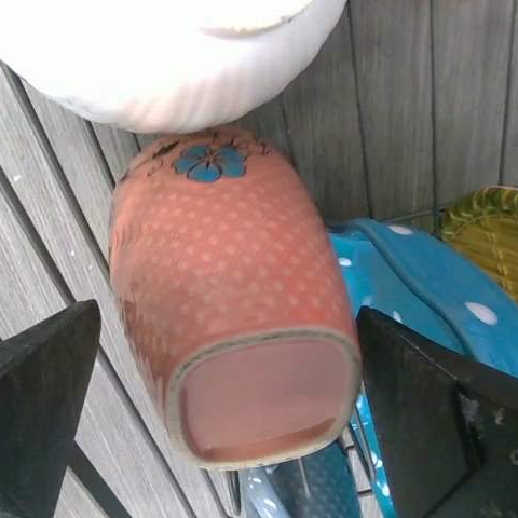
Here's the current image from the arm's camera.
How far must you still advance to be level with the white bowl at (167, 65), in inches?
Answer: 0.9 inches
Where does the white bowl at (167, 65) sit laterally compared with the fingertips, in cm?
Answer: Left by 1.2 centimetres
